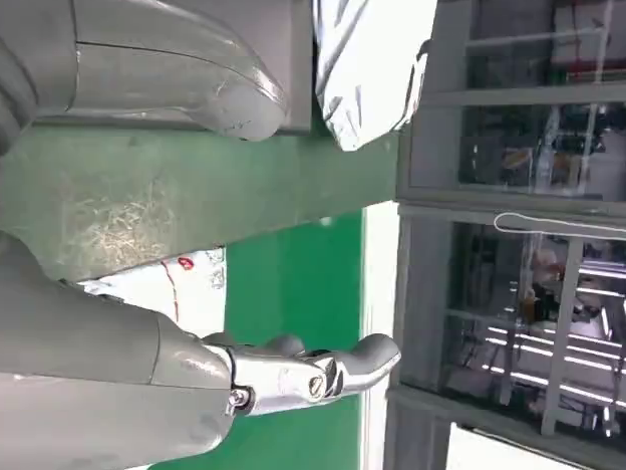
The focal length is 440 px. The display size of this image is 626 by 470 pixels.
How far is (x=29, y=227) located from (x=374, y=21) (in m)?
0.417

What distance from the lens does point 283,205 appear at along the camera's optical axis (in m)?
0.534

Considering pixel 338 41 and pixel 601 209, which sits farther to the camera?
pixel 601 209

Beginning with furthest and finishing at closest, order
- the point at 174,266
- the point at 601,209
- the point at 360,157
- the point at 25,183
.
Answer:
the point at 601,209, the point at 360,157, the point at 174,266, the point at 25,183

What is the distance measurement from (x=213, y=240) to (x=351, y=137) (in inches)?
9.17

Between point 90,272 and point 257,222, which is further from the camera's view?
point 257,222

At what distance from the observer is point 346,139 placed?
0.558 metres

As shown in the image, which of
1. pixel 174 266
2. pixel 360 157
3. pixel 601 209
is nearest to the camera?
pixel 174 266

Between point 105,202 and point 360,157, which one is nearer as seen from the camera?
point 105,202

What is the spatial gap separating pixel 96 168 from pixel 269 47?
206 mm

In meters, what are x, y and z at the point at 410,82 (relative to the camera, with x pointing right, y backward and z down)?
(0.143, -0.650, -0.225)

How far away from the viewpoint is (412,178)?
2487 mm

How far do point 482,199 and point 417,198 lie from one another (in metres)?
0.336

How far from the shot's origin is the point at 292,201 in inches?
21.68

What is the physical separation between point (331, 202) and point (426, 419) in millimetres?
2185

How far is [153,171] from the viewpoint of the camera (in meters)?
0.365

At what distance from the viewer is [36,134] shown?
0.277m

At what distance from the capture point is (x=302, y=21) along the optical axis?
1.519ft

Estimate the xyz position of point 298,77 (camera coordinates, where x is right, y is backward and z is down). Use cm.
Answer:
(-1.6, -46.7, -16.9)

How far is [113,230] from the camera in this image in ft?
1.104

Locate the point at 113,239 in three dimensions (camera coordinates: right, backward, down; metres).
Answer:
(-0.160, -0.337, 0.004)

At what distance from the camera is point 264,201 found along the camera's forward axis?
0.502 meters

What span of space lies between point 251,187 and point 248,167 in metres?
0.023
